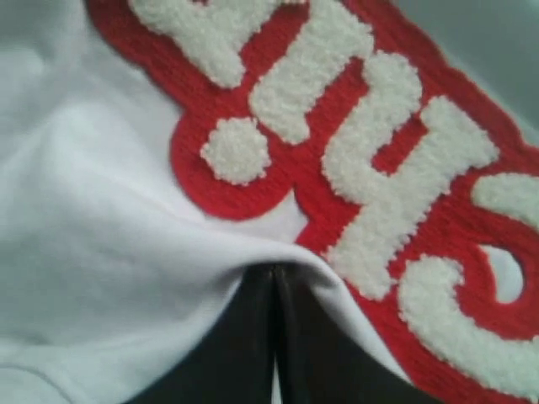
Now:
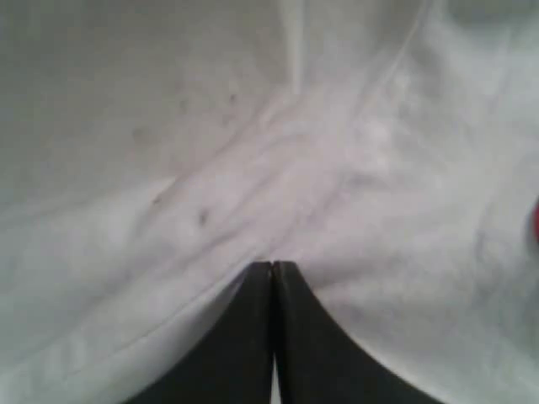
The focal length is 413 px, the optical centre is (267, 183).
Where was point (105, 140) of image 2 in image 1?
out of view
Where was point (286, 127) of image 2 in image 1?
out of view
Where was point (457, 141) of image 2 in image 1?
out of view
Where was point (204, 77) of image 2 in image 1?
out of view
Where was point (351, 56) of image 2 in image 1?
out of view
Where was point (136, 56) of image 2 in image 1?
out of view
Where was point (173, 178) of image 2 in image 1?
out of view
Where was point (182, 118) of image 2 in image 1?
out of view
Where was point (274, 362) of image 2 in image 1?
on the gripper
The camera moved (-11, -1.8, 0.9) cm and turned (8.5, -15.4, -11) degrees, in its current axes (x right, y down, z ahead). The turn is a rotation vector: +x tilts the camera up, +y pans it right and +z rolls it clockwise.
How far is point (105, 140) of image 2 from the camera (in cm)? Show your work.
In image 1: out of view, so can't triangulate
Depth ≈ 13.6 cm
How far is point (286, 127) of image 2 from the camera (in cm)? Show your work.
In image 1: out of view, so can't triangulate
Depth ≈ 13.2 cm
